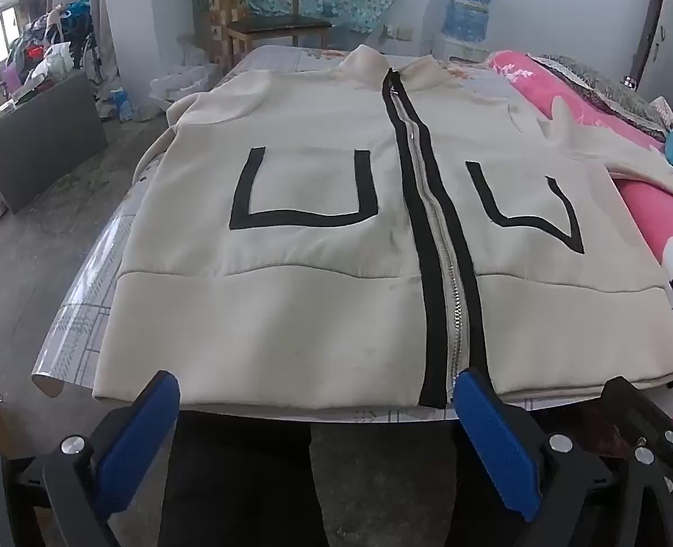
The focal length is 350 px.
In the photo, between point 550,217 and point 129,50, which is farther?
point 129,50

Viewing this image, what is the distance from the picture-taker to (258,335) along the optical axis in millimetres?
188

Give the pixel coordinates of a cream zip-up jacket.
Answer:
(315, 270)

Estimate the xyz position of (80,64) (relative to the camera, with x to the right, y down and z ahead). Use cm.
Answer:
(-144.9, -122.7, 129.5)

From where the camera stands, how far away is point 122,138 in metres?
1.302

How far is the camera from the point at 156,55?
1296 mm

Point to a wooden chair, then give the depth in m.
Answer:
[270, 18], 1.333 m

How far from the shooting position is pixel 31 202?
1.004 metres

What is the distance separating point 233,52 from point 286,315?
6.145ft

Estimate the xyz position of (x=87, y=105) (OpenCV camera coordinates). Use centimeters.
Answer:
(-104.6, -72.6, 104.8)

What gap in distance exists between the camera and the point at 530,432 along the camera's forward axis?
69 mm

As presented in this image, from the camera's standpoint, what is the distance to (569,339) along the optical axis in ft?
0.657

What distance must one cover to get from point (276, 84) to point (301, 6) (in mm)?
1722

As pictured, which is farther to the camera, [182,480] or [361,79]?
[361,79]

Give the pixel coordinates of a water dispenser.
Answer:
(467,12)

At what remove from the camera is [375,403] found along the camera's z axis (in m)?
0.172

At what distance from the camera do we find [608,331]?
20.4 cm

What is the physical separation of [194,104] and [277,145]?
0.467 ft

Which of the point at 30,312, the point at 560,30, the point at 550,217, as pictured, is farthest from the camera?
the point at 560,30

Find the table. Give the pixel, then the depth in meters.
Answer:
[86,332], 0.192 meters

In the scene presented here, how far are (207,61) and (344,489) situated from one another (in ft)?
6.797
